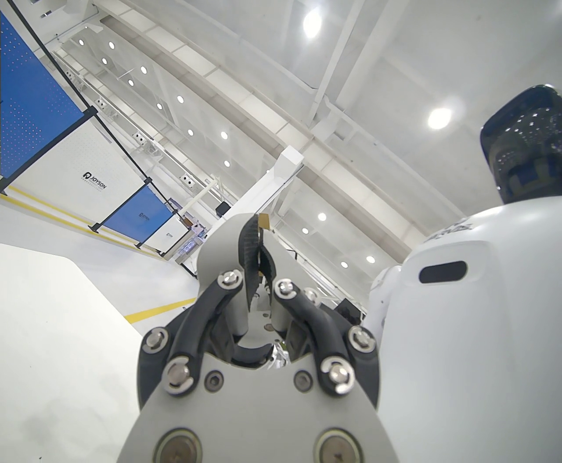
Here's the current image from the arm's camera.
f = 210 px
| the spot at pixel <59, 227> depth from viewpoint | 2.16 meters |
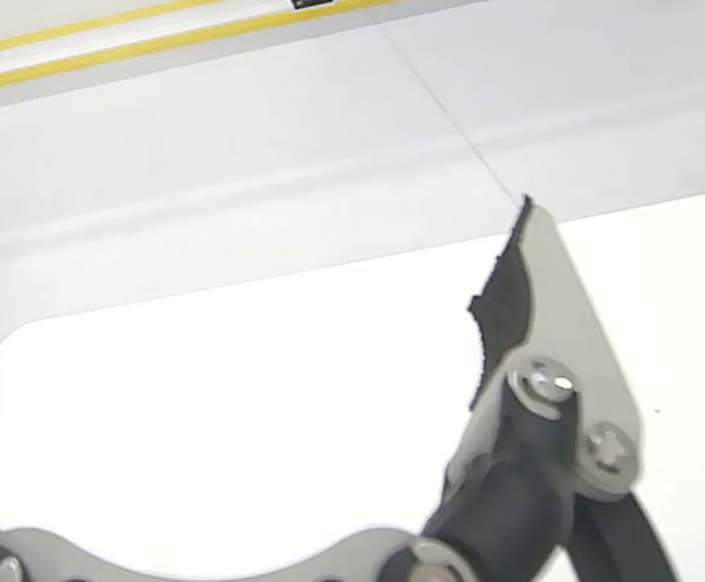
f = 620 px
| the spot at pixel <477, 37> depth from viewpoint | 1.75 meters |
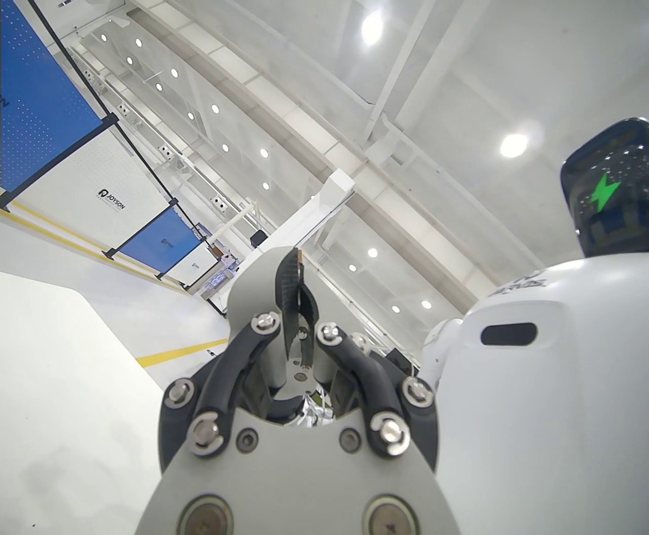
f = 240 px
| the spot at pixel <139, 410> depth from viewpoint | 0.47 meters |
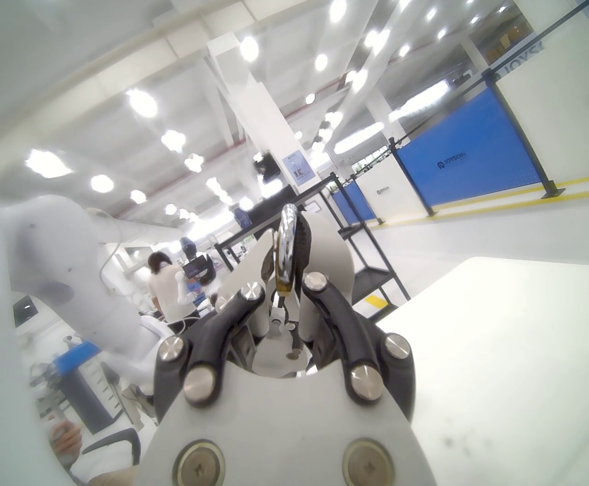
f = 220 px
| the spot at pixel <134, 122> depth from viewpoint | 3.79 meters |
